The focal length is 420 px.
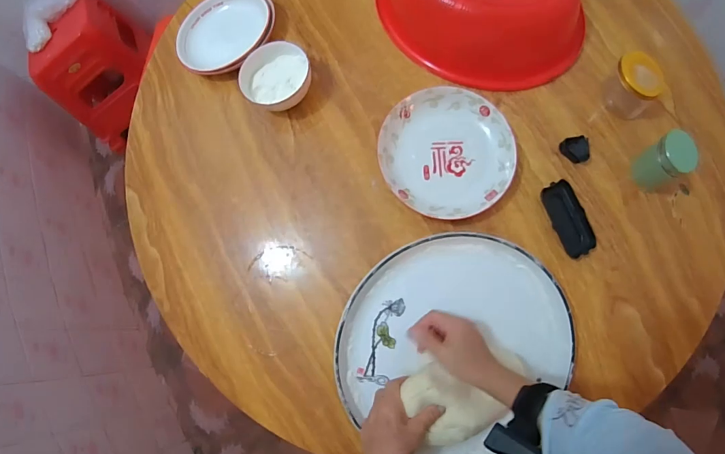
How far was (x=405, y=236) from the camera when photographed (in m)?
0.614

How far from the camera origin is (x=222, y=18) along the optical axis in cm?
68.7

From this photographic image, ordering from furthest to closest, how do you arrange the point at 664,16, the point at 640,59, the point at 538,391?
1. the point at 664,16
2. the point at 640,59
3. the point at 538,391

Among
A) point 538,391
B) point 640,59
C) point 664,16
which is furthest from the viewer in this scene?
point 664,16

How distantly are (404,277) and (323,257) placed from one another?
12.3 centimetres

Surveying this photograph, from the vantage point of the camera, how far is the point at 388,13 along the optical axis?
0.660 metres

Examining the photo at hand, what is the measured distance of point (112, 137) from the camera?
155.7cm

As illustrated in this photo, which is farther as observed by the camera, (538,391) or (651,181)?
(651,181)

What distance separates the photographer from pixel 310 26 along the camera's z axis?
0.700m

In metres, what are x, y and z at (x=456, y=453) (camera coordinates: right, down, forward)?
(0.140, 0.326, 0.535)

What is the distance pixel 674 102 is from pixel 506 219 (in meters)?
0.461

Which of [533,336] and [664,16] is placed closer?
[533,336]

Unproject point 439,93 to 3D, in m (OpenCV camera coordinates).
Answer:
(0.119, -0.202, 0.613)

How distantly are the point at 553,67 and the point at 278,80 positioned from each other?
0.461 m

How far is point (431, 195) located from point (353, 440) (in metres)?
0.382

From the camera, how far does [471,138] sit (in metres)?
0.619

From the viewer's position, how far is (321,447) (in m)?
0.575

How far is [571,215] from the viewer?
22.59 inches

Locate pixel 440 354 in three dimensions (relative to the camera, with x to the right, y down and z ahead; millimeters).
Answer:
(95, 153, 487)

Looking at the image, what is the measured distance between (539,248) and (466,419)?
27.2 cm

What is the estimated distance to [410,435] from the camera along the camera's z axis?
0.456 meters

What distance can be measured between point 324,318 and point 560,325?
0.345 m

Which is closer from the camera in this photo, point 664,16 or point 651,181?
point 651,181
